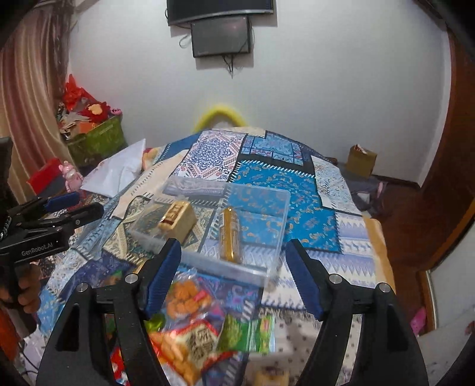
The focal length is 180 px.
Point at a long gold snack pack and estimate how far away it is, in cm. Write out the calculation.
Position in the image: (230, 235)
Edge pixels: (219, 236), (239, 235)
Size in the image = sqrt((239 - 219)^2 + (236 - 235)^2) = 20 px
Physical size ≈ 3.5 cm
Distance = focal length * physical size / size in the image = 180 * 3.5 / 20 = 31.5 cm
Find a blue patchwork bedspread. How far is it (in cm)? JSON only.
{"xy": [267, 178], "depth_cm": 46.6}
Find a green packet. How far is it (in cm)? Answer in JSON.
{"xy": [246, 332], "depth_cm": 18.8}
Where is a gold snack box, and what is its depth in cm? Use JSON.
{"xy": [177, 218], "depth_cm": 32.1}
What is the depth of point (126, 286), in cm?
6.6
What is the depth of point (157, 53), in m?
1.00
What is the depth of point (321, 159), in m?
0.57
